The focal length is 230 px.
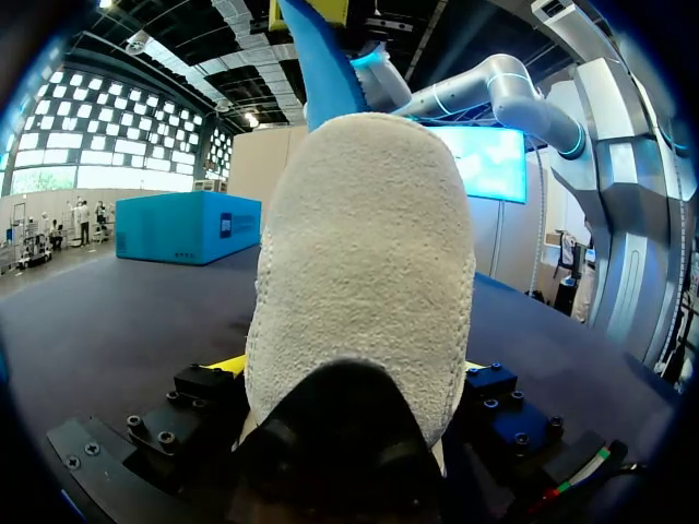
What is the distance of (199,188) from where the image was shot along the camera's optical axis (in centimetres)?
353.2

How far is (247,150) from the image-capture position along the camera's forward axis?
2317 mm

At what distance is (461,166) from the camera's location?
65.78 inches

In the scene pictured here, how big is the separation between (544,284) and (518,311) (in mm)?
2830

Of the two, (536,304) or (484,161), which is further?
(484,161)

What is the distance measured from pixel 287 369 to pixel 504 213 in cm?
272.3

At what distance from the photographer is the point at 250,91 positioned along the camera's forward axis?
4.37 meters

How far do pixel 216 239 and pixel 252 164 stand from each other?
7.851 ft

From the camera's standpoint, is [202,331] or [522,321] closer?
[202,331]

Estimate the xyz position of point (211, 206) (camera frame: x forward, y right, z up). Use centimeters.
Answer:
(38.1, -26.3, 11.7)

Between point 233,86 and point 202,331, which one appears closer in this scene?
point 202,331

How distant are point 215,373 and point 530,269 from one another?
10.104 ft

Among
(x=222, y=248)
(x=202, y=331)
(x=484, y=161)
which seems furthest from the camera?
(x=484, y=161)

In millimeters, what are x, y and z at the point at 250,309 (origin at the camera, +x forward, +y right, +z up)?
(230, -104, -45)

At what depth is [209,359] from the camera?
0.13 meters

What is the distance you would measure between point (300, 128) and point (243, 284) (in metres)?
2.46

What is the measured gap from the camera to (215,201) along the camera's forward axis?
15.55 inches

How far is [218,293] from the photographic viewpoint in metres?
0.26

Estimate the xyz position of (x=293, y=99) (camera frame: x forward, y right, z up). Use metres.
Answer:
(4.662, -1.381, 4.298)

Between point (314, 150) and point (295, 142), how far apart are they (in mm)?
2606

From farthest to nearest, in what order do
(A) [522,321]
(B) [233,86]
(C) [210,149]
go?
(C) [210,149] > (B) [233,86] > (A) [522,321]

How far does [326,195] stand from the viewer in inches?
2.23

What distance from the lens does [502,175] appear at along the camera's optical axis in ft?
4.77
